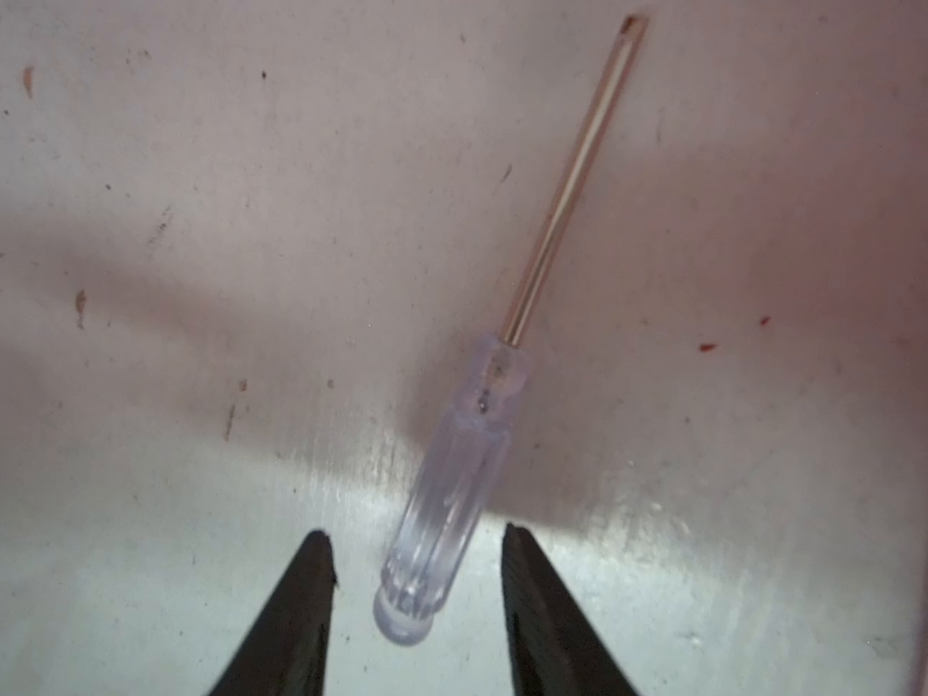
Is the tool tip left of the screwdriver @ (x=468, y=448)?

Yes

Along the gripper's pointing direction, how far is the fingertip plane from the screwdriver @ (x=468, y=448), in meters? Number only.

0.030

